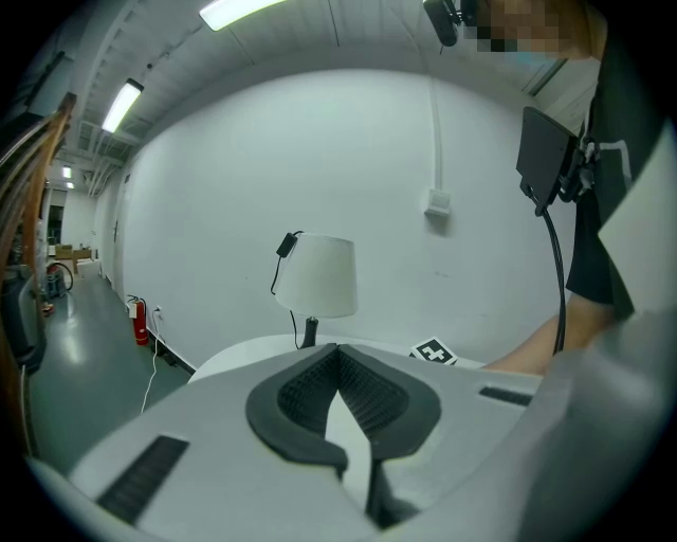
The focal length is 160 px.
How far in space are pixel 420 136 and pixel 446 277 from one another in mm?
621

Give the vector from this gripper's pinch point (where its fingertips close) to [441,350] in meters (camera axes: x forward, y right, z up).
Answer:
(0.129, 0.176, -0.093)

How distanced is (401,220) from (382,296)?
304 mm

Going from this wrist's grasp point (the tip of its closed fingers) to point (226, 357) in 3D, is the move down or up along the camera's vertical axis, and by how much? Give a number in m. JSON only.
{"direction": "down", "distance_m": 0.195}

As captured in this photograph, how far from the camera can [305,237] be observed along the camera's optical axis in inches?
13.70

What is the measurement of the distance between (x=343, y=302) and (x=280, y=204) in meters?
0.53

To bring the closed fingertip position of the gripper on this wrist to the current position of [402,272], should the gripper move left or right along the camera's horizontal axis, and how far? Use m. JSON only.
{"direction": "right", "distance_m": 0.236}

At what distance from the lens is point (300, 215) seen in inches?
24.77

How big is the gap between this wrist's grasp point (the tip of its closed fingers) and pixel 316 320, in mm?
340

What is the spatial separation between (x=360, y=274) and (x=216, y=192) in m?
0.87

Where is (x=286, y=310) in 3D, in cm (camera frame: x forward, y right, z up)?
(66.3, -23.0, -18.2)

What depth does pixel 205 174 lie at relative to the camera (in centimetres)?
70.2

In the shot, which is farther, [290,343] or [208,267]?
[208,267]

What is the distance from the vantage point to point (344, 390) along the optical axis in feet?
0.31

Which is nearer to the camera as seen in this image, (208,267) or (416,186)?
(416,186)

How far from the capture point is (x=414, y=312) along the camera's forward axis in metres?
0.59

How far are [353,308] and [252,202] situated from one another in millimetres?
667

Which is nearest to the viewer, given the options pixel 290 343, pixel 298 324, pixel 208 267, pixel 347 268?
pixel 347 268

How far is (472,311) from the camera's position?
0.55 metres

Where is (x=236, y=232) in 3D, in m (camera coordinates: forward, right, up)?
(0.683, -0.495, 0.178)

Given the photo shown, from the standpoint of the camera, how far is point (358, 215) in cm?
59.6

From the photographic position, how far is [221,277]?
714 mm

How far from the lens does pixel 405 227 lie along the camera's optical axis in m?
0.57

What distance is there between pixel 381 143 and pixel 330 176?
0.26m

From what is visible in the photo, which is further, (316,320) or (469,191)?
(469,191)

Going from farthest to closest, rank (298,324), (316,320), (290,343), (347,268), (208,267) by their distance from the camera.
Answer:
(208,267)
(298,324)
(290,343)
(316,320)
(347,268)

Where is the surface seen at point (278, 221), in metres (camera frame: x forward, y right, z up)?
(0.646, -0.259, 0.204)
